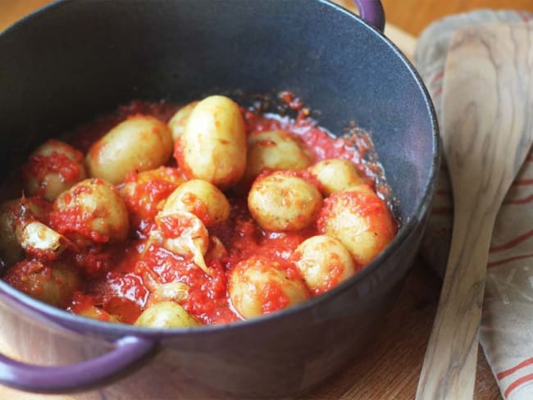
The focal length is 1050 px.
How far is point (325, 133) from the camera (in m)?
0.68
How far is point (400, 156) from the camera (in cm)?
61.1
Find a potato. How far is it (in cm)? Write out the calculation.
Position in the image: (214, 143)
Edges: (211, 183), (216, 96)
Span in pixels = sqrt((216 - 211)**2 + (183 - 96)**2) = 87 px
Real span ~ 5.0 cm
Depth = focal length * real span / span in pixels = 1050 * 5.0 / 87 = 60.3 cm
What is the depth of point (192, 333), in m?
0.46
